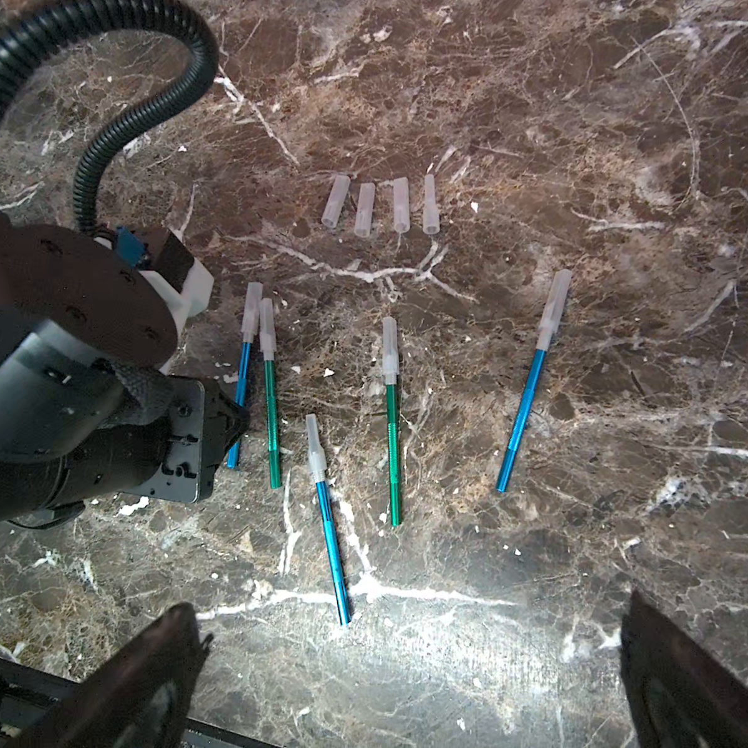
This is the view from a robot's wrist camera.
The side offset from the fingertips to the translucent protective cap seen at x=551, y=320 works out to ten centimetres to the right.
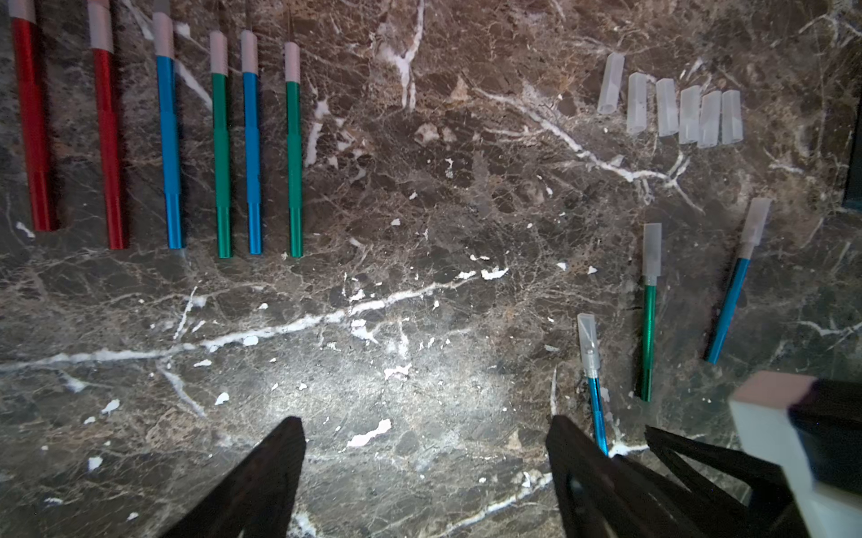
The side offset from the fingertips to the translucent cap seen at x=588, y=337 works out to thirteen centimetres to the right.
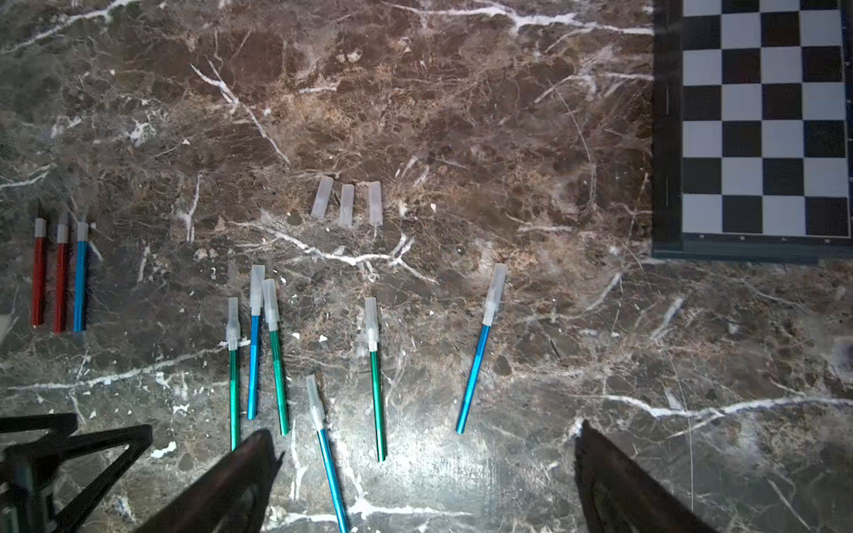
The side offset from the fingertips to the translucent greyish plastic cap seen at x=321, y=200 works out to ten centimetres to the left.
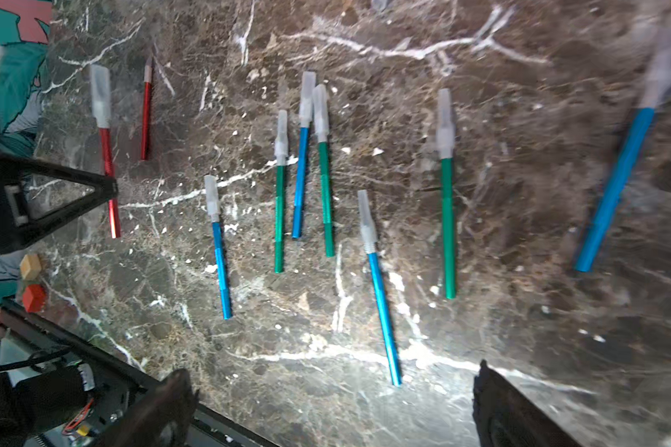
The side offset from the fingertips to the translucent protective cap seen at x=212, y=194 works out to thirteen centimetres to the left.
